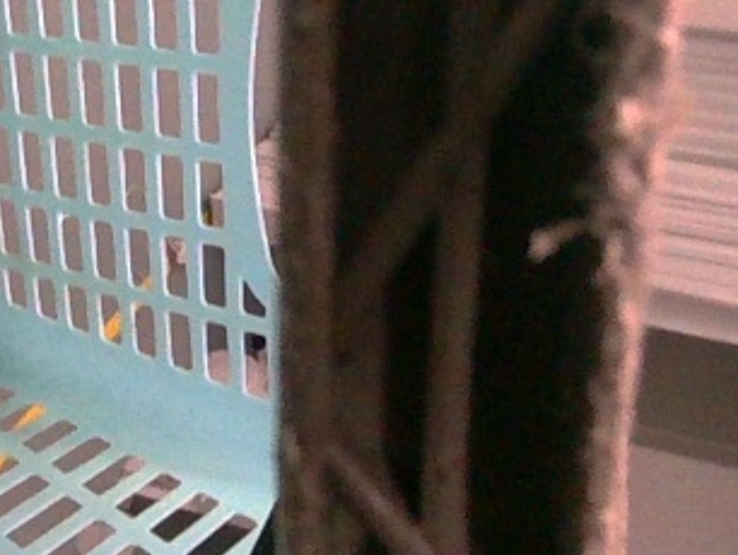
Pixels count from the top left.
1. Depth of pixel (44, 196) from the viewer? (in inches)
12.4 inches or so.
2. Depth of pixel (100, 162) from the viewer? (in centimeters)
It's 29.9 centimeters away.
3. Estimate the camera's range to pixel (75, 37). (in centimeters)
Maybe 28.4 centimeters.
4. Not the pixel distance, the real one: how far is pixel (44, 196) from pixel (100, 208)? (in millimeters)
Just about 24 millimeters.
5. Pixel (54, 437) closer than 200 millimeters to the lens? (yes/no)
No.
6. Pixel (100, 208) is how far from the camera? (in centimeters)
Roughly 30.4 centimeters from the viewpoint.
